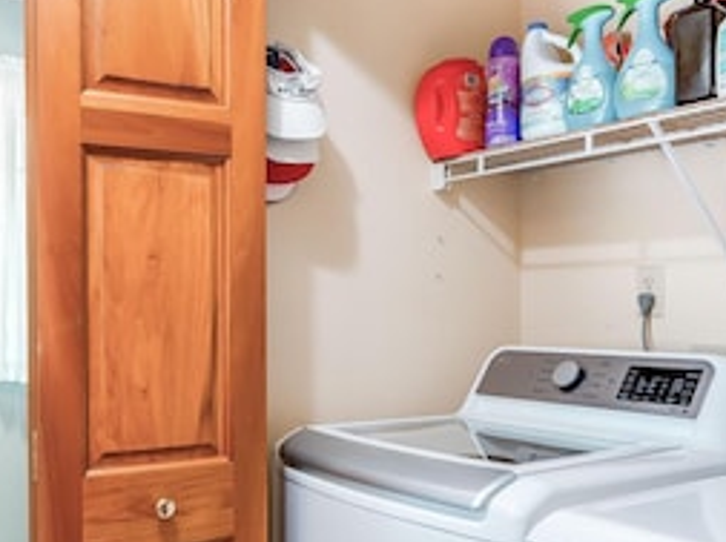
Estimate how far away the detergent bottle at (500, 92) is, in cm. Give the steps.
Edges: (503, 35), (502, 146)
Physical span: about 26.6 cm
Span in the image = sqrt((503 - 502)^2 + (146 - 35)^2) = 111 px
Focal length: about 800 px
Depth = focal length * physical span / span in the image = 800 * 26.6 / 111 = 191.7 cm
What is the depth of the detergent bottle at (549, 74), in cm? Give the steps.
Edges: (544, 22), (542, 139)
Physical span: about 26.8 cm
Span in the image = sqrt((544 - 542)^2 + (139 - 22)^2) = 117 px
Depth = focal length * physical span / span in the image = 800 * 26.8 / 117 = 183.2 cm
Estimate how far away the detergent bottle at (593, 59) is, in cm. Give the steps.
Edges: (595, 4), (590, 128)
Physical span: about 26.7 cm
Span in the image = sqrt((595 - 590)^2 + (128 - 4)^2) = 124 px
Depth = focal length * physical span / span in the image = 800 * 26.7 / 124 = 172.3 cm
